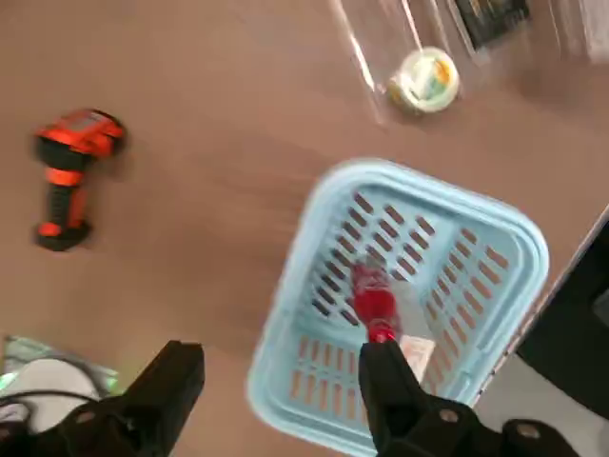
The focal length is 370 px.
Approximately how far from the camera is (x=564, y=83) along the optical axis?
0.46m

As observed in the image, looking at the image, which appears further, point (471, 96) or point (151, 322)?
point (151, 322)

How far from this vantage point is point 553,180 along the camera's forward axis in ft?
1.60

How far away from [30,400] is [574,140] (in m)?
0.86

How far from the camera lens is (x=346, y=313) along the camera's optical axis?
0.57 m

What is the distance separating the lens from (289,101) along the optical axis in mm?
489

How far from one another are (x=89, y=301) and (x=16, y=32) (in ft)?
1.31

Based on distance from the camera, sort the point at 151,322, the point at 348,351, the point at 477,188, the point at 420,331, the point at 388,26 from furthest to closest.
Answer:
the point at 151,322
the point at 348,351
the point at 477,188
the point at 388,26
the point at 420,331

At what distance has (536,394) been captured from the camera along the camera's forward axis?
1.48 m

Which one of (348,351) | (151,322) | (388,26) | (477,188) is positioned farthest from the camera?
(151,322)

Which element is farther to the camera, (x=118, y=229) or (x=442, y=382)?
(x=118, y=229)

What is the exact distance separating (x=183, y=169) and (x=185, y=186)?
2.3 centimetres

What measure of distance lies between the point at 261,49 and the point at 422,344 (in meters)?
0.41

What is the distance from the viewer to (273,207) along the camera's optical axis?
1.748ft

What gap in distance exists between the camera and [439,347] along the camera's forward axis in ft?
1.50

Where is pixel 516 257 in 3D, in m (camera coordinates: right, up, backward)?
(0.206, -0.025, -0.362)

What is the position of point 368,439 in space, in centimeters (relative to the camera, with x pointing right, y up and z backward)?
(7.2, -24.3, -42.9)

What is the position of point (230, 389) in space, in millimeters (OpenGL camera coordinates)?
(-133, -273, -635)

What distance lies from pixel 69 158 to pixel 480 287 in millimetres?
510

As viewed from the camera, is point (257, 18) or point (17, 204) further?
point (17, 204)

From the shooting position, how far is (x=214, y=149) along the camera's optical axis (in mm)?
516

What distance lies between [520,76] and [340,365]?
45.0 cm

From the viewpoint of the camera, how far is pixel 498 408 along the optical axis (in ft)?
4.95
